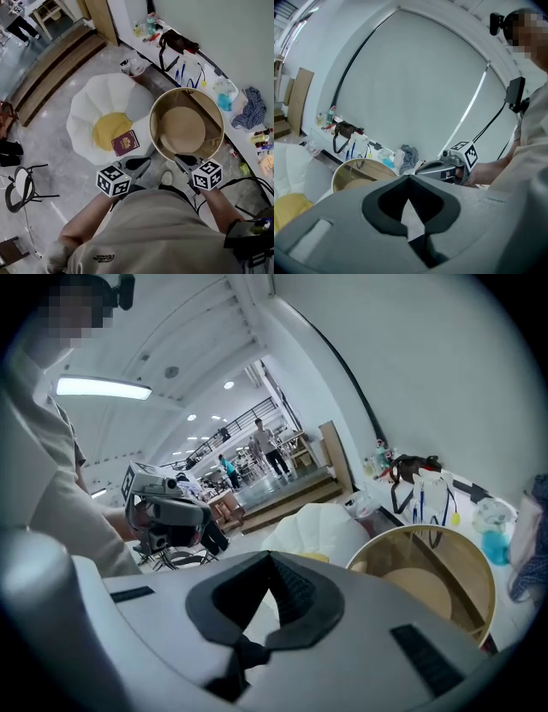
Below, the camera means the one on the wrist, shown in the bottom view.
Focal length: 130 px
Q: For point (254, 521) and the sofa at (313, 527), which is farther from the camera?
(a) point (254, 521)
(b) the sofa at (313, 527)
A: (a) point (254, 521)
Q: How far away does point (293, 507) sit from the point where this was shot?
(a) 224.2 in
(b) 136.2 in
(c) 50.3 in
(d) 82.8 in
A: (d) 82.8 in
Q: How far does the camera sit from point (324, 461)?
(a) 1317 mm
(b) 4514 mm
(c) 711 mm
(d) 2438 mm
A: (d) 2438 mm
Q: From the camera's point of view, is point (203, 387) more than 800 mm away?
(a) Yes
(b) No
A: (a) Yes
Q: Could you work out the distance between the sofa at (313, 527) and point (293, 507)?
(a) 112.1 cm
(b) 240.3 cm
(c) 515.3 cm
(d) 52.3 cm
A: (a) 112.1 cm
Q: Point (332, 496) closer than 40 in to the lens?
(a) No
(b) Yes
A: (a) No
